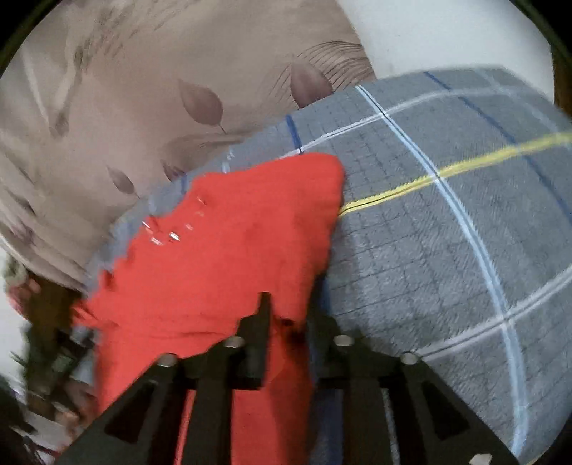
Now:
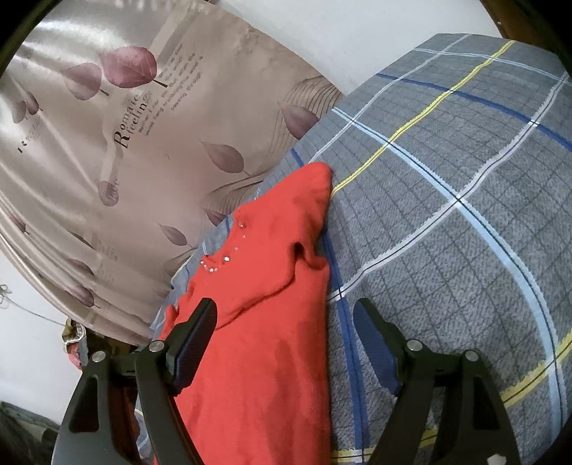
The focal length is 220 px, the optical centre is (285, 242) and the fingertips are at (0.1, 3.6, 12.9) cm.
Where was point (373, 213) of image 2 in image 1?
[400, 281]
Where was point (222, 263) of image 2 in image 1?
[169, 239]
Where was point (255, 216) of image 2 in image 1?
[221, 198]
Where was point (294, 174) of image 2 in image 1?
[293, 163]
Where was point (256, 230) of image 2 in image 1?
[222, 216]
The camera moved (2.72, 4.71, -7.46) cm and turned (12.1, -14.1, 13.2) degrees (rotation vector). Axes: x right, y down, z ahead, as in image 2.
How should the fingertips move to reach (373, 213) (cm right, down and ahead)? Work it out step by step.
Same point in image 1: (400, 281)
Lens distortion: noticeable, but triangulation still works here
Corrected for the turn = (400, 281) rotated by (-12.1, 14.1, -13.2) degrees = (505, 302)
Shift in x = 505 − 373 = 132 px
Pixels from centre = 505 − 285 = 220 px
Depth = (focal length × move right − pixels from centre × move ahead) / shift = (220 × 2.72 − 220 × (-7.46)) / 132 = (598.4 − (-1641.2)) / 132 = 2239.6 / 132 = 17.0 cm
Right of the camera ≈ 7.2 cm
Down from the camera ≈ -2.4 cm
From the fingertips = (right, down, depth) − fingertips = (7.2, -2.4, 17.0) − (0.1, 3.6, 12.9) = (7.1, -6.0, 4.1) cm
Would the fingertips close on that exact spot? no
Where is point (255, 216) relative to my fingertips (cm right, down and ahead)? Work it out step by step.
Same point in image 1: (221, 198)
Lens distortion: small
Corrected for the turn = (221, 198) rotated by (-12.1, 14.1, -13.2) degrees = (274, 254)
Shift in y = 254 − 216 = 38 px
Pixels from centre = 254 − 242 = 12 px
Depth = (focal length × move down − pixels from centre × move ahead) / shift = (220 × 4.71 − 12 × (-7.46)) / 38 = (1036.2 − (-89.52)) / 38 = 1125.72 / 38 = 29.6 cm
Right of the camera = (x − centre x) × depth / focal length = (255 − 285) × 29.6 / 220 = -4.0 cm
Down from the camera = (y − centre y) × depth / focal length = (216 − 242) × 29.6 / 220 = -3.5 cm
From the fingertips = (right, down, depth) − fingertips = (-4.0, -3.5, 29.6) − (0.1, 3.6, 12.9) = (-4.1, -7.1, 16.7) cm
Would the fingertips close on that exact spot? no
